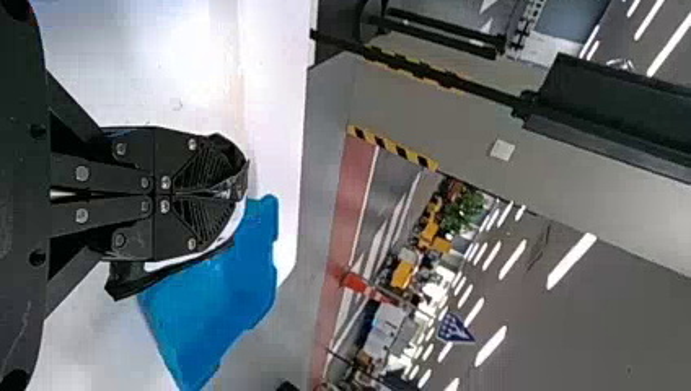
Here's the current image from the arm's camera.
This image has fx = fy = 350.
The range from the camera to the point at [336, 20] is 2.09 meters.
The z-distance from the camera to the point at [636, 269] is 3.17 meters.
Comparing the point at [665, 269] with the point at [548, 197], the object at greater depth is the point at [665, 269].
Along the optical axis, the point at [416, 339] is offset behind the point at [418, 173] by 1.37 meters.
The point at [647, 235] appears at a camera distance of 2.16 meters.
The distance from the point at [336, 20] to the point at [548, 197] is 1.79 meters.
